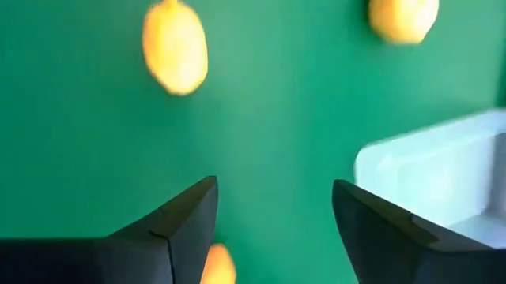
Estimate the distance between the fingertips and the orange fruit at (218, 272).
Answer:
0.169 meters
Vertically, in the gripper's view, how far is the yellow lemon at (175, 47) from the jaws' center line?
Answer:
0.056 meters up
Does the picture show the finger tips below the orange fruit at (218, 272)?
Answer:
no
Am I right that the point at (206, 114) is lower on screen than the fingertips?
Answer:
no
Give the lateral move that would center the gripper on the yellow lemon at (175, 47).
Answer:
0.069 meters left
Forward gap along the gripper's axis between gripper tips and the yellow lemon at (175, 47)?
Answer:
0.103 meters
